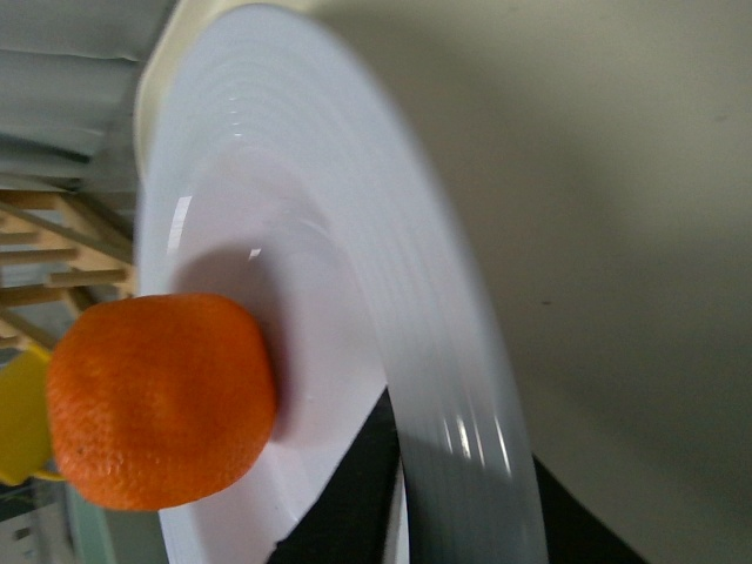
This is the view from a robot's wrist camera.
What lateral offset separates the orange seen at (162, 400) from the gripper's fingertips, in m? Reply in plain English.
The TCP must translate sideways to align with the orange seen at (162, 400), by 0.066 m left.
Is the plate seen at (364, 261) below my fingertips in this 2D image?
No.
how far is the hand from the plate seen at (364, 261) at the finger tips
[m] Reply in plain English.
The plate seen at (364, 261) lies roughly 0.035 m from the fingertips.
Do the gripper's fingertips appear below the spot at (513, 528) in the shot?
No.
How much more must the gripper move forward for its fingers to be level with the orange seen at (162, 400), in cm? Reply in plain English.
Only counting the approach direction, the orange seen at (162, 400) is forward of the fingertip plane by 1.8 cm.
